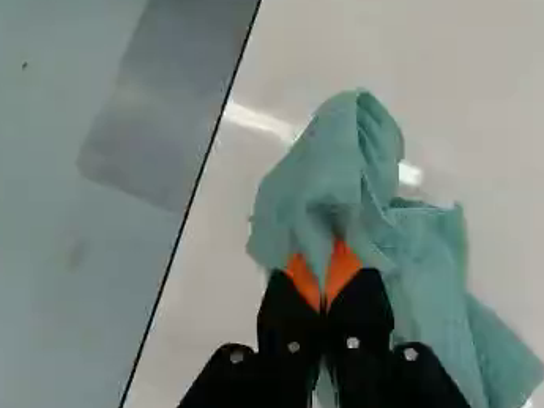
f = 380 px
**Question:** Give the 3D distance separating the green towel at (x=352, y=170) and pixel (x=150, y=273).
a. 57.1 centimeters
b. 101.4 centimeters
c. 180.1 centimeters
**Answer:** b

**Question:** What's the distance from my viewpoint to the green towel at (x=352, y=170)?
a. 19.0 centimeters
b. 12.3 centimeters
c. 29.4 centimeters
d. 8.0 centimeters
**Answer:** a

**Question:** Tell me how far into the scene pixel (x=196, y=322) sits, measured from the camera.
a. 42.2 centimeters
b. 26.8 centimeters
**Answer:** b

